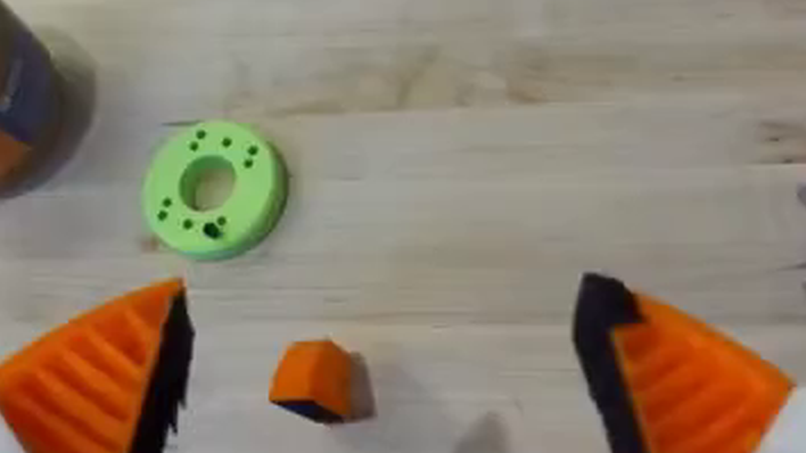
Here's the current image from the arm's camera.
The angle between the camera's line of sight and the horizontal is 67°.
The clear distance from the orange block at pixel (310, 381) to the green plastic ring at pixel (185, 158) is 9.1 centimetres.
